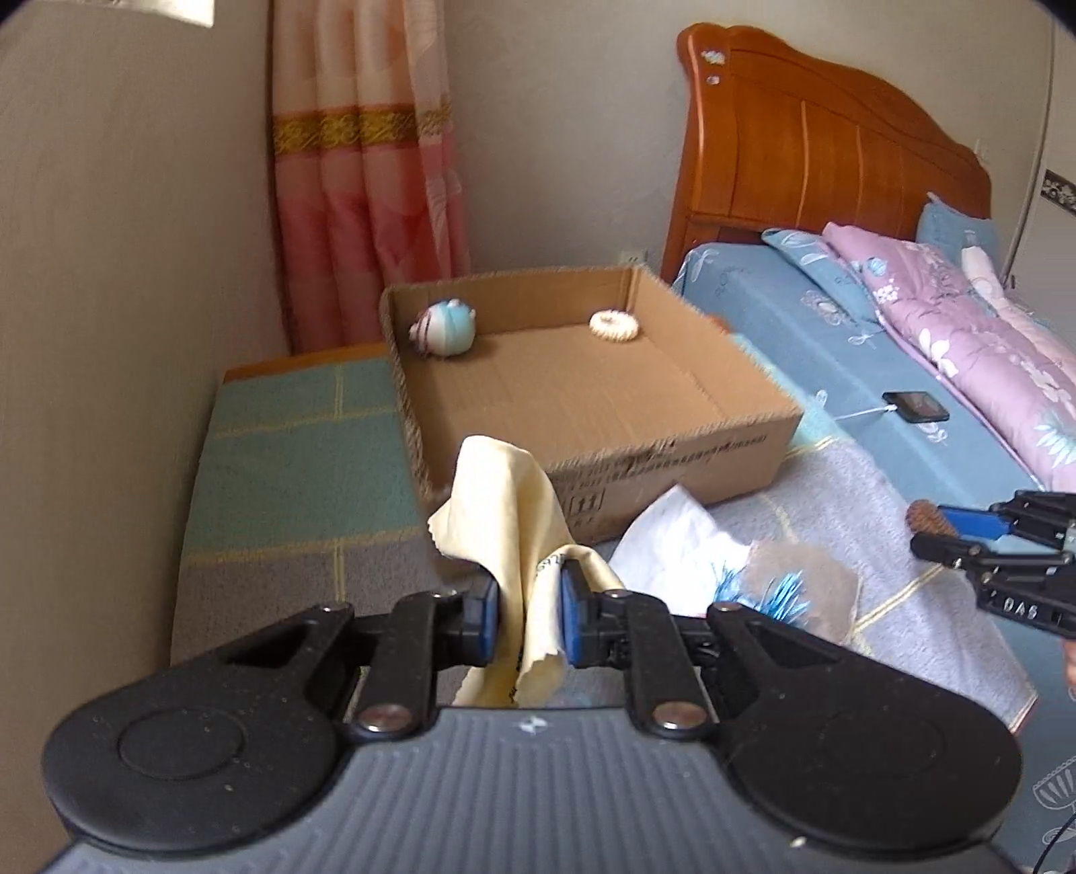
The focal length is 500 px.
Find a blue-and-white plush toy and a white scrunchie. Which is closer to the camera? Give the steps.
Blue-and-white plush toy: pixel (446, 328), depth ~ 39.8 cm
White scrunchie: pixel (614, 328), depth ~ 46.1 cm
Compare the depths: 39.8 < 46.1
Closer: blue-and-white plush toy
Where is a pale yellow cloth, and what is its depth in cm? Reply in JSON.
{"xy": [502, 511], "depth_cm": 14.4}
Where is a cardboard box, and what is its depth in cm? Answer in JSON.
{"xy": [673, 458], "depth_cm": 27.6}
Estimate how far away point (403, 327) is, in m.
0.418
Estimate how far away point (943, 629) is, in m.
0.253
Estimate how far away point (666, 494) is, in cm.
29.5
